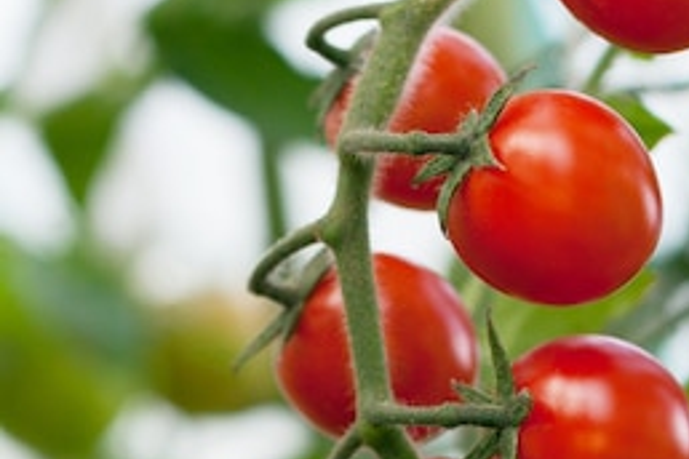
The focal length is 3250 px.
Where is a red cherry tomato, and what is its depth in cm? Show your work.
Location: (559, 201)
Edges: (500, 289), (615, 113)
Apparent size = √((615 − 500)² + (289 − 113)²) = 210 px
Actual size ≈ 2.4 cm
Distance = focal length × actual size / apparent size = 3250 × 2.4 / 210 = 37.1 cm
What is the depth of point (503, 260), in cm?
37.8
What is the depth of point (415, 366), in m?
0.419
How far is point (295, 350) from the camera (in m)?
0.409
